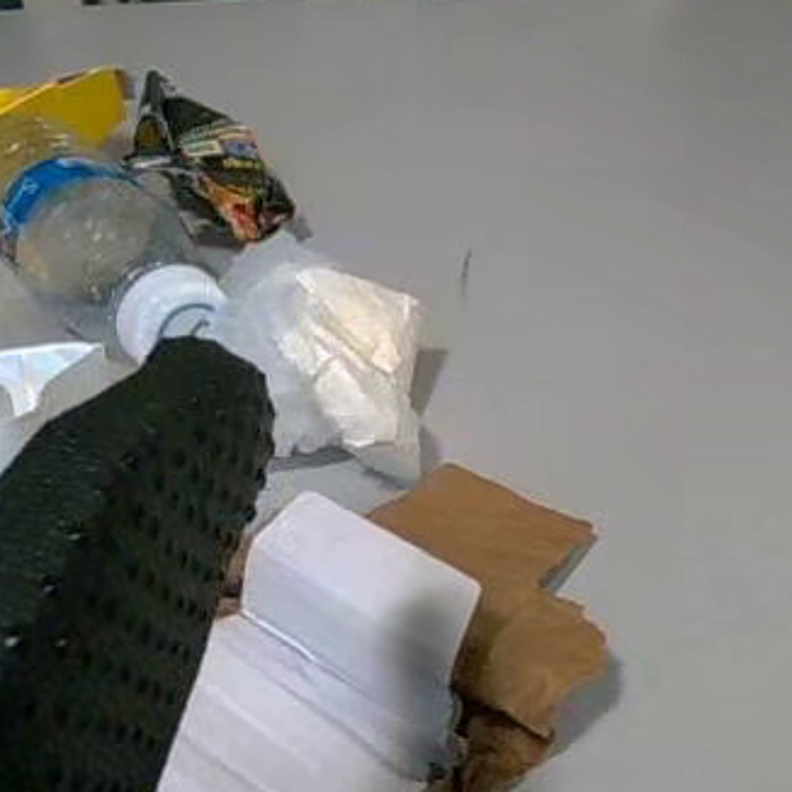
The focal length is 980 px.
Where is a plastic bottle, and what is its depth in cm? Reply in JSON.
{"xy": [103, 249], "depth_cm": 28.7}
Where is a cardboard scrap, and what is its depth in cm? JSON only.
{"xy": [530, 645], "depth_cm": 17.4}
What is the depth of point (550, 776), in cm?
17.1
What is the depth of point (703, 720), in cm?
17.8
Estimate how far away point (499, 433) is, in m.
0.254
